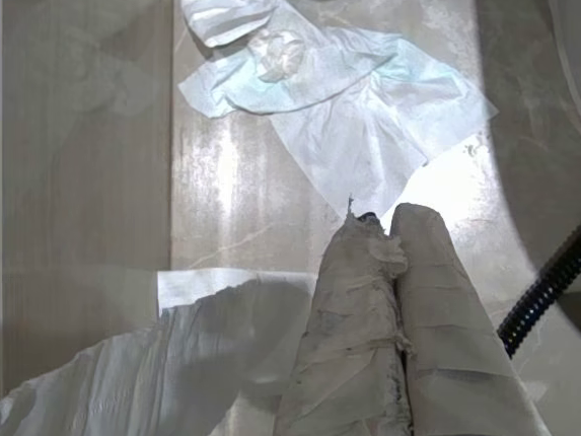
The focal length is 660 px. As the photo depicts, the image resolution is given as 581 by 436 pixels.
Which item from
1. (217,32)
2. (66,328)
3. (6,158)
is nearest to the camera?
(6,158)

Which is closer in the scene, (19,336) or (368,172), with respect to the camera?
(19,336)

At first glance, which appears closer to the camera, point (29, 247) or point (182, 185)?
point (29, 247)

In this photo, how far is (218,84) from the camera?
622 millimetres

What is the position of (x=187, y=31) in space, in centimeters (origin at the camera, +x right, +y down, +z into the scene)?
(-9.2, -16.8, 62.7)

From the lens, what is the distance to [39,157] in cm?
39.9

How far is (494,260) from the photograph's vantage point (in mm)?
619

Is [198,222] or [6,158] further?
[198,222]

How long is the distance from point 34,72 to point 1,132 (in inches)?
1.91

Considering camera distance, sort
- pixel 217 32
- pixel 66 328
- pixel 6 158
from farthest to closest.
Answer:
pixel 217 32 → pixel 66 328 → pixel 6 158

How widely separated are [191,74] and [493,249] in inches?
12.70

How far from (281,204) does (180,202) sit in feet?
0.31

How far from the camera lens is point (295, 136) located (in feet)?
2.04

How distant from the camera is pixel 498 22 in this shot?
0.63 m

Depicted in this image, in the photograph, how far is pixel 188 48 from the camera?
628mm

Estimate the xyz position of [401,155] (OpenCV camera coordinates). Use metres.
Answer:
(0.103, -0.057, 0.618)

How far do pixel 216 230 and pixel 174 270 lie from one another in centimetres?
5.5

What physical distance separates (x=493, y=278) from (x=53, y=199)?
39.6cm

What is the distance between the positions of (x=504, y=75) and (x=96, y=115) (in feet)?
1.22

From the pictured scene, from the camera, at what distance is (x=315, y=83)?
0.61 m

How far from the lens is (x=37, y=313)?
15.84 inches

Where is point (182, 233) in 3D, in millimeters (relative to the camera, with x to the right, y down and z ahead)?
(-99, 15, 633)

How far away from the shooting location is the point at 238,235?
62.4 centimetres
